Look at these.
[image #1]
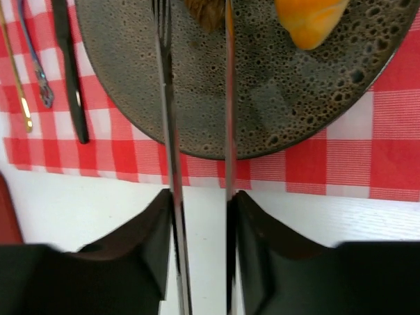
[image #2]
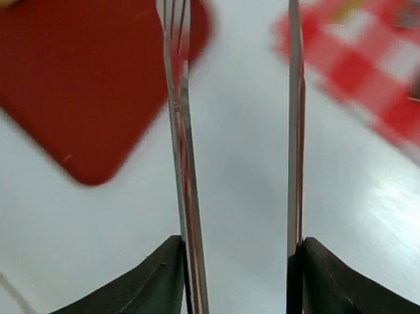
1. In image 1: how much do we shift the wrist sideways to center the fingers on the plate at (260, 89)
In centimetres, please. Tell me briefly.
Close to 4.0 centimetres to the right.
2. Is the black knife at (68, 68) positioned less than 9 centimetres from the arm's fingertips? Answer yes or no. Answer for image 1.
No.
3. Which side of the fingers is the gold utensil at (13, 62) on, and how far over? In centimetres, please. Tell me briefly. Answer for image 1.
For the gold utensil at (13, 62): 21.7 centimetres to the left.
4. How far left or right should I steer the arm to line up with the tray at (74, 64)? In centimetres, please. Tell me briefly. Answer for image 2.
17.3 centimetres to the left or so.
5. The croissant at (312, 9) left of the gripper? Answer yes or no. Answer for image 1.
No.
